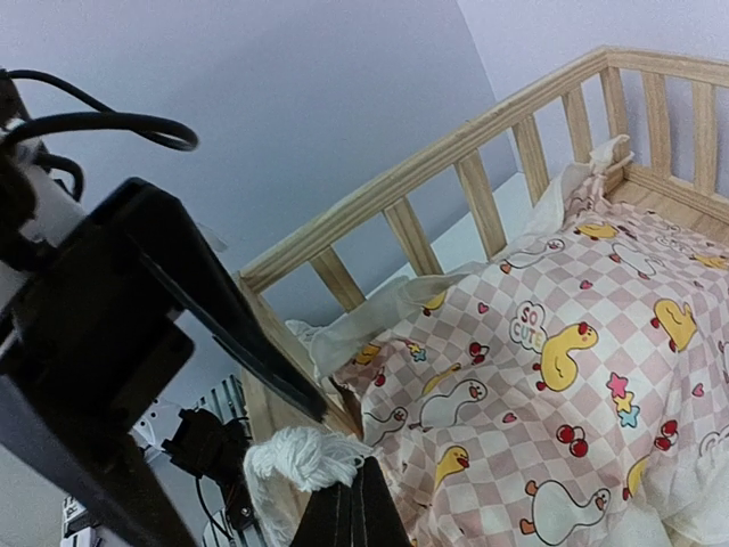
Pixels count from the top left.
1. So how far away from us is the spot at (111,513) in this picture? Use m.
Maybe 0.074m.
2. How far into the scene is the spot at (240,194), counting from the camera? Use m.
Around 0.582m.
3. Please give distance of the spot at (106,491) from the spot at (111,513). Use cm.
The distance is about 0.7cm.
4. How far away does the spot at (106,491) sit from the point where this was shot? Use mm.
The spot at (106,491) sits about 74mm away.
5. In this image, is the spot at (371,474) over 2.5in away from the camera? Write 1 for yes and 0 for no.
1
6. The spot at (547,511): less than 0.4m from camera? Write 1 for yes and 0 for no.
1
